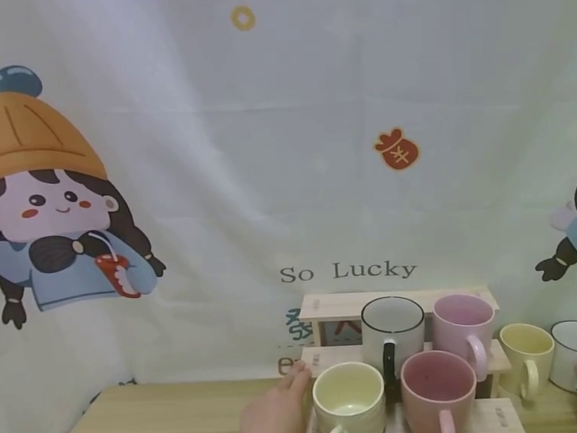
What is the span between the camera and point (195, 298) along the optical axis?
66.0 centimetres

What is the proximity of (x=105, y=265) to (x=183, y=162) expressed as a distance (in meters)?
0.242

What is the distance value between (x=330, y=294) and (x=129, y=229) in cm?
31.2

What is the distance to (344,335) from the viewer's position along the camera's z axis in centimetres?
66.8

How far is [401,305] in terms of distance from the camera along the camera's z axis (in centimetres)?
52.4

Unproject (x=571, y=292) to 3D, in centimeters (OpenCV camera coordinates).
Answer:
(43.9, 13.3, 54.7)

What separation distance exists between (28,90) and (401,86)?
0.458 m

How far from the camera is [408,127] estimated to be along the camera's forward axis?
0.503 meters

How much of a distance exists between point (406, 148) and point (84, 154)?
0.421 metres

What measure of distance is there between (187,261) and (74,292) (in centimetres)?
18.6

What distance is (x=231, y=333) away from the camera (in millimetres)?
689

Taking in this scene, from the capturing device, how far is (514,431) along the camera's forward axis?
1.505ft

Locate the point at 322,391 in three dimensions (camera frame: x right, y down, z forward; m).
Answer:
(0.044, 0.248, 0.497)

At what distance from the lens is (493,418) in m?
0.476

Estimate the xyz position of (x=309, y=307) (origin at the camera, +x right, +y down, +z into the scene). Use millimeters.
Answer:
(33, 155, 606)

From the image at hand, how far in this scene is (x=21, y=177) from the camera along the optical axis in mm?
607

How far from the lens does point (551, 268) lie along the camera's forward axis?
0.536m
